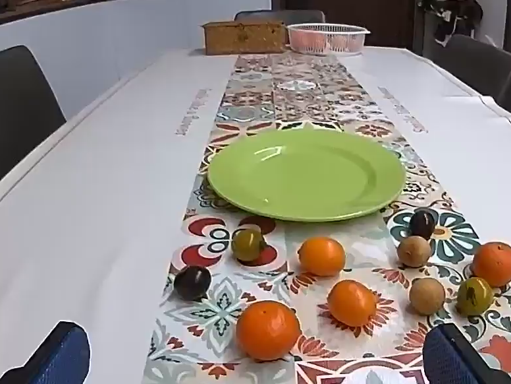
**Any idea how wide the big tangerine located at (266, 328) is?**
Around 41 millimeters.

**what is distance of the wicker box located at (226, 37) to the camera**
Around 1198 millimeters.

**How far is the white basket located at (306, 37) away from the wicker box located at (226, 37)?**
Around 253 millimeters.

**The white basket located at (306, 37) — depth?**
Around 1181 millimeters.

